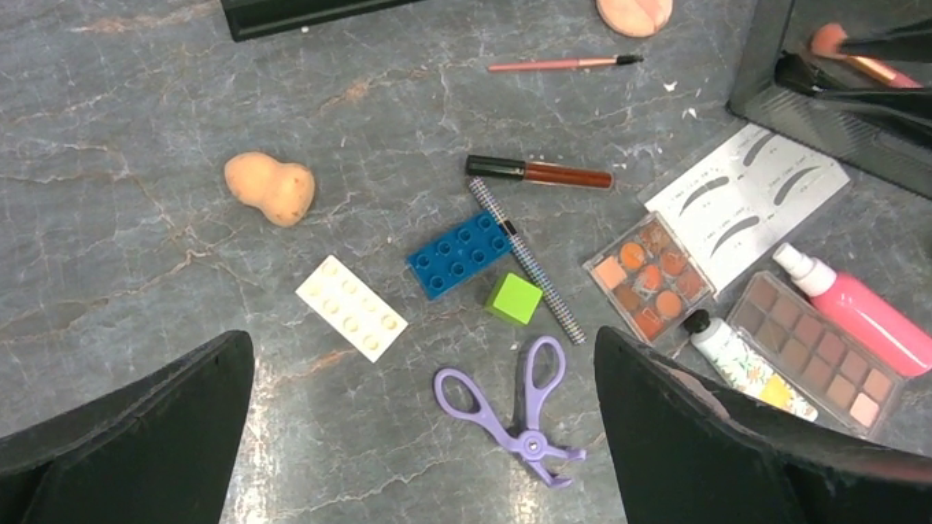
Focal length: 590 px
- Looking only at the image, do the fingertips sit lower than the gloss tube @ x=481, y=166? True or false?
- true
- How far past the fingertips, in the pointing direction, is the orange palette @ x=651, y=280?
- 0.167 meters
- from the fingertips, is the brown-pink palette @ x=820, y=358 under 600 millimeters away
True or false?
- true
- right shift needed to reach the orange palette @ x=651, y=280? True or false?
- true
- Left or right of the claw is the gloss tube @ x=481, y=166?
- right
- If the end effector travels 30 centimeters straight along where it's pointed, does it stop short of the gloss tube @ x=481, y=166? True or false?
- false
